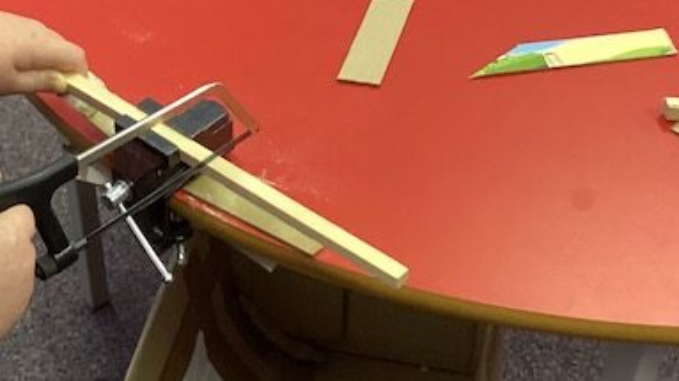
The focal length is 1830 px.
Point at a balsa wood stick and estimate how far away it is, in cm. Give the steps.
Pixel: (243, 181)
Edges: (66, 78), (403, 280)
Size in the image = √((403 − 66)² + (280 − 78)²) = 393 px
True size ≈ 20.2 cm
Distance = focal length × true size / size in the image = 1830 × 20.2 / 393 = 94.1 cm
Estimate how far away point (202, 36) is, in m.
1.054
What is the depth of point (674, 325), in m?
0.903
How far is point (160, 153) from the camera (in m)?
0.959
